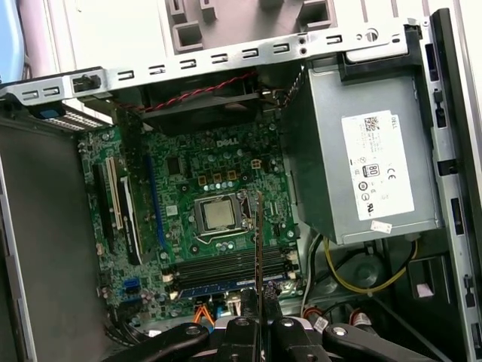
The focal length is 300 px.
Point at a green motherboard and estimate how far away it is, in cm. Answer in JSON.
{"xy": [173, 199], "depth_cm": 36.4}
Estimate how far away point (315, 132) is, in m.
0.232
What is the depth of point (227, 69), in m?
0.207
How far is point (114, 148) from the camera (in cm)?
36.3
